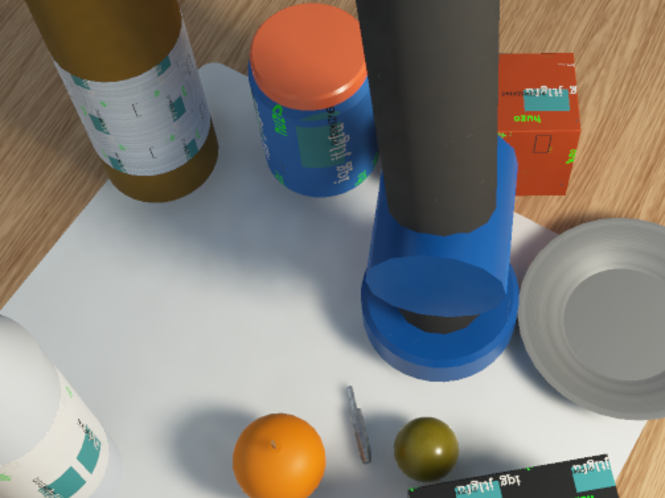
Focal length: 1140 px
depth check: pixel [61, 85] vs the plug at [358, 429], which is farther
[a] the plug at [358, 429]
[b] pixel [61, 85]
b
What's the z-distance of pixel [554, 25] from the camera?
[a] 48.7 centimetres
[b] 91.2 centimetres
b
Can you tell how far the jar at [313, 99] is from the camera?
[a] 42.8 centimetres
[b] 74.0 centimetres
b
